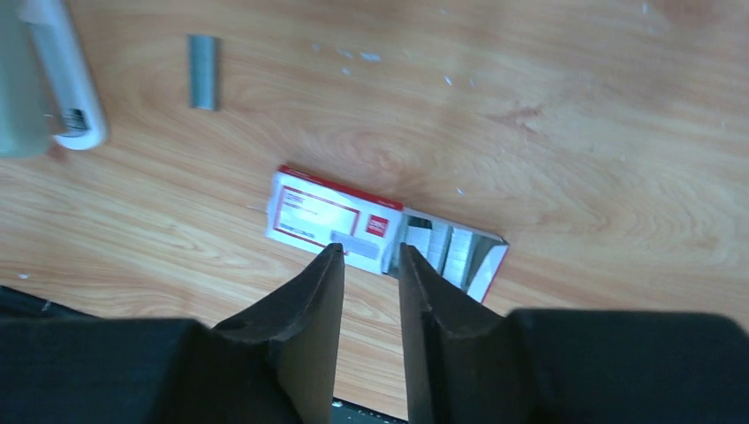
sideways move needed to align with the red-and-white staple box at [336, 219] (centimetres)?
left 1.2

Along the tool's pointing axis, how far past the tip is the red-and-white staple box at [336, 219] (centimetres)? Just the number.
4.0

